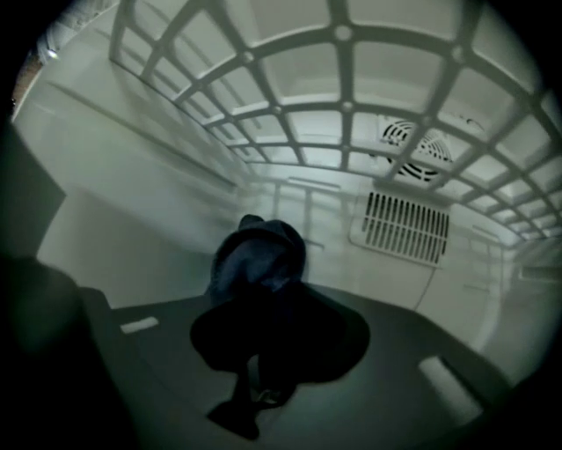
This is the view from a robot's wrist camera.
Going straight from the bunched cloth at pixel [260, 257] to pixel [368, 158] covers 13.7 centimeters.
The distance from the camera to the bunched cloth at pixel [260, 257] is 10.1 centimeters.
In camera coordinates, pixel [368, 158] has a depth of 10.7 centimeters.
